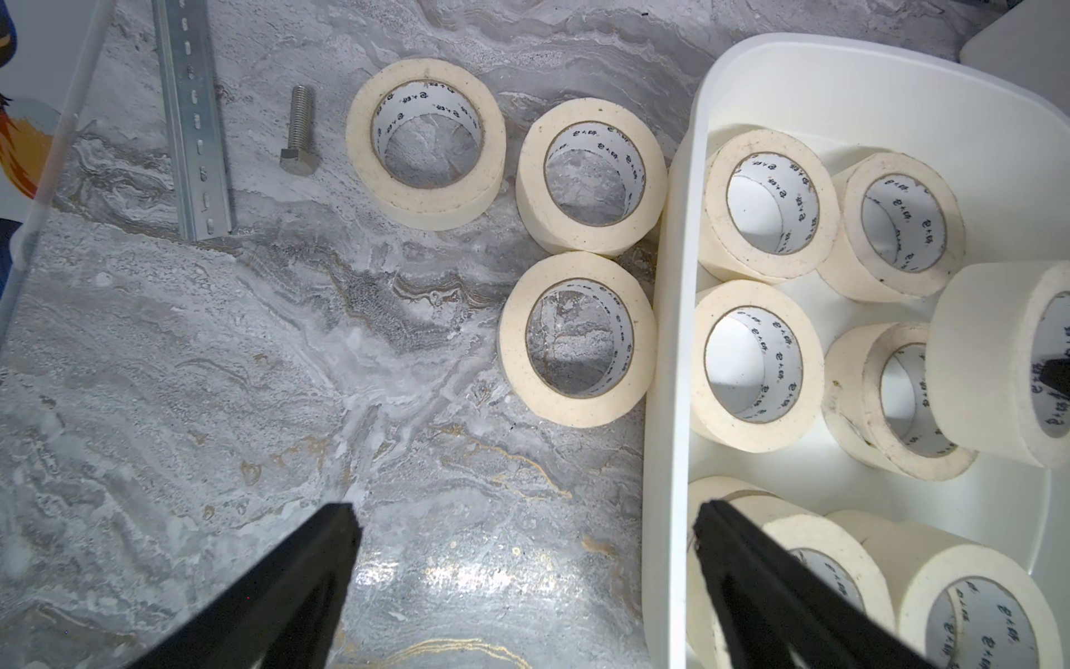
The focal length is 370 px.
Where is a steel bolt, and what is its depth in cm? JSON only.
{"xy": [298, 161], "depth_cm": 27.4}
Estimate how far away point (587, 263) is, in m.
0.27
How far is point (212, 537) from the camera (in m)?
0.25
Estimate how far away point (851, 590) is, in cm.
22.8
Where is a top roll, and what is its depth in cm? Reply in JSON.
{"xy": [418, 87], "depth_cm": 28.1}
